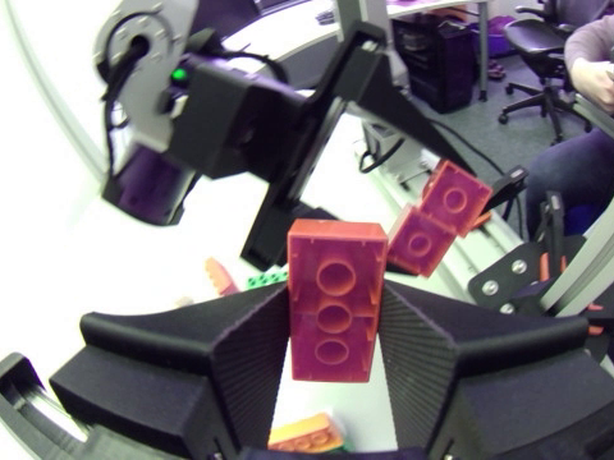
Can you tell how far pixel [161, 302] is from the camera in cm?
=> 40.8
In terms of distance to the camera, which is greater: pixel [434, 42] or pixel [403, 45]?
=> pixel [403, 45]
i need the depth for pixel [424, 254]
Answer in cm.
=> 14.6
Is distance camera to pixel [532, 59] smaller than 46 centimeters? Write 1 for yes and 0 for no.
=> 0
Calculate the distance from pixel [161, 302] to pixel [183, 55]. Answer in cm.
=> 37.1
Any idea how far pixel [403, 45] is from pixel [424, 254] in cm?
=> 188.6
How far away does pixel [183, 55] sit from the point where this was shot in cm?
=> 15.5
